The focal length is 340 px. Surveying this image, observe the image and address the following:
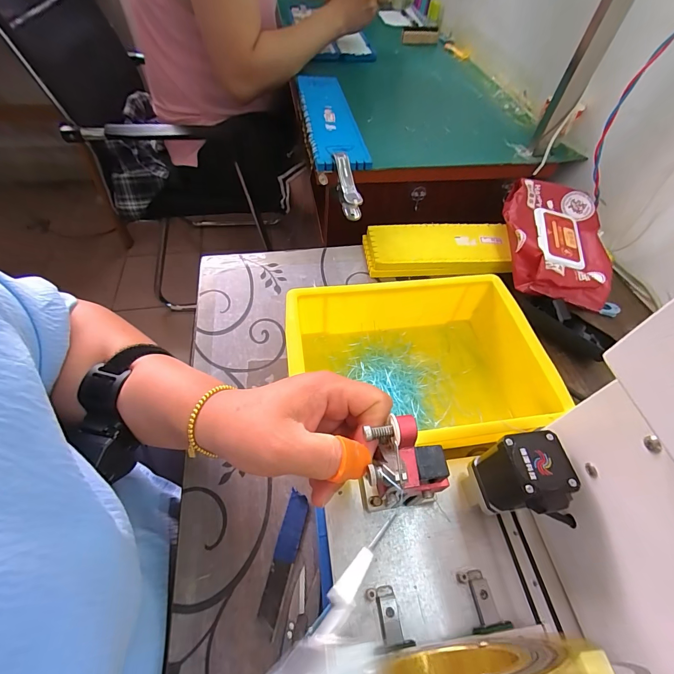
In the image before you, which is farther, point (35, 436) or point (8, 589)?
point (35, 436)

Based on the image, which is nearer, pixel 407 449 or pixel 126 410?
pixel 407 449

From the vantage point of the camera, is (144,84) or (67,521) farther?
(144,84)

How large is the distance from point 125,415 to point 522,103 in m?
0.905

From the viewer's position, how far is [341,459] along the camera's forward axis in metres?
0.185

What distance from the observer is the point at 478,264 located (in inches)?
19.33

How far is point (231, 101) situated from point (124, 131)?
28.0 centimetres

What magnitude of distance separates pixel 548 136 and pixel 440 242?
27.0 centimetres

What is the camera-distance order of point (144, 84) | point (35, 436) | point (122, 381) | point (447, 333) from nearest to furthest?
1. point (35, 436)
2. point (122, 381)
3. point (447, 333)
4. point (144, 84)

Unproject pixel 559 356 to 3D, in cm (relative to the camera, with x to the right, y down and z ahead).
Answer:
(27.5, 2.4, 42.6)

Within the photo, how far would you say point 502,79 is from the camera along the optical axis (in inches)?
30.57

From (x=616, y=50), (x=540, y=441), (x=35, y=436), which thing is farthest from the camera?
(x=616, y=50)

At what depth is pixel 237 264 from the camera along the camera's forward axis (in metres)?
0.496

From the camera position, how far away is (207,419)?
223 mm

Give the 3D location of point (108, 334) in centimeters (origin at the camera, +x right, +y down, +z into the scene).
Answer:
(-20.2, -0.2, 30.4)

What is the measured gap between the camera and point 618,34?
46.2 cm

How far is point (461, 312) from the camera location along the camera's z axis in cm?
43.0

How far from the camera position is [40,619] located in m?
0.160

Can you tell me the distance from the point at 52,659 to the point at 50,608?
21mm

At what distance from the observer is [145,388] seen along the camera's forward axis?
0.256 metres

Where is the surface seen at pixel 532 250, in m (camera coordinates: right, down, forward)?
(0.242, -0.107, 0.425)

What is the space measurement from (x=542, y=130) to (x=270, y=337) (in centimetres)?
54.8

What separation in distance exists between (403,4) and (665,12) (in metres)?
1.234
